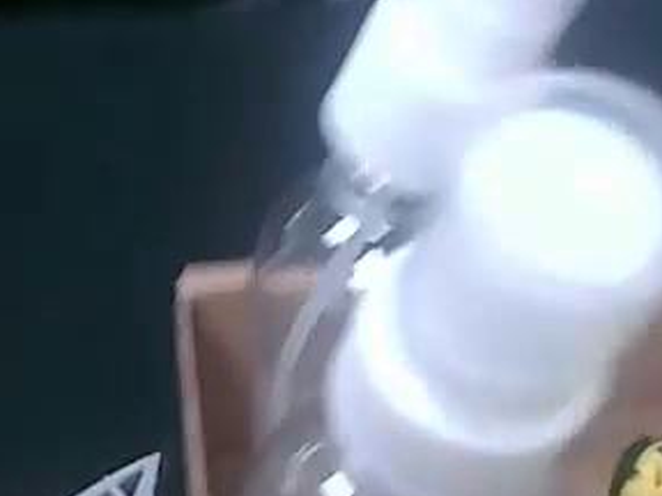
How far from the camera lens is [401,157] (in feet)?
0.408

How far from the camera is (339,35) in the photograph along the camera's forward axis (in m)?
0.356

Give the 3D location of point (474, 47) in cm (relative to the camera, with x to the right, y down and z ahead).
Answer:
(1.5, -2.1, 11.4)

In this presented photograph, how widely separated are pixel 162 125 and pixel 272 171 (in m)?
0.039

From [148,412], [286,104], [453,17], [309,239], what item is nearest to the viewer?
[453,17]

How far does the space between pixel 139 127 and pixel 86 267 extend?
0.197 ft

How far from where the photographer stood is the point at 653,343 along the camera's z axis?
22.7cm

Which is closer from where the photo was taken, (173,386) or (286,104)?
(173,386)

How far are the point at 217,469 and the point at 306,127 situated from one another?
13.5 centimetres

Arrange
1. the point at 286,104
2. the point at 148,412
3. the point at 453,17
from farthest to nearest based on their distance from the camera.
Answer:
the point at 286,104 → the point at 148,412 → the point at 453,17

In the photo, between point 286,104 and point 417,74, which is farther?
point 286,104

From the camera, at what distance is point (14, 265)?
26.9cm

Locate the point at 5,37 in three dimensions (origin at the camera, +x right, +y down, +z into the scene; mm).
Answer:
(-106, -68, 342)

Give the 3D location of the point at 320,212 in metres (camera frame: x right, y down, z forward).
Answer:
(-0.001, -0.005, 0.141)

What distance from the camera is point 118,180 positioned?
0.296 meters

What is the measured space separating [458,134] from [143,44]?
24.3cm

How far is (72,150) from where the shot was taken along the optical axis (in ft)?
0.998

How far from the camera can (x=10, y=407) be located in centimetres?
23.7

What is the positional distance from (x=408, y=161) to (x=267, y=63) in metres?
0.226

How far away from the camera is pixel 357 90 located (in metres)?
0.126

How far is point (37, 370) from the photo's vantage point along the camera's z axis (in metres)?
0.245

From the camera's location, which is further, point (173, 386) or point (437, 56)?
point (173, 386)

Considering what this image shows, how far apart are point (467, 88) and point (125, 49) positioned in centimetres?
24.5
